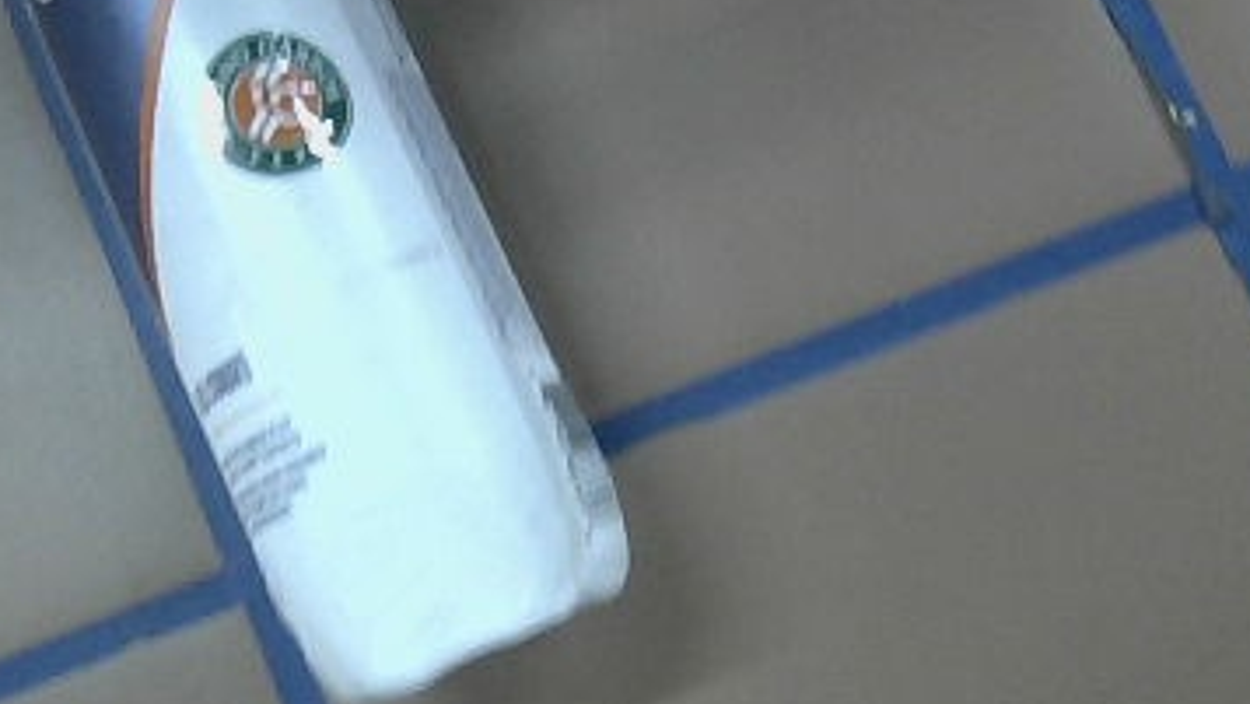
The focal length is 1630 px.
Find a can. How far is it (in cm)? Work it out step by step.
Position in the image: (386, 411)
Edge pixels: (135, 240), (432, 105)
Size in pixels = sqrt((432 - 135)^2 + (240 - 105)^2) = 326 px
True size ≈ 6.6 cm
Depth = focal length * true size / size in pixels = 1630 * 6.6 / 326 = 33.0 cm
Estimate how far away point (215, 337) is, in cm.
32.1
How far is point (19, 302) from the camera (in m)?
0.396
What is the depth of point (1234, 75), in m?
0.366
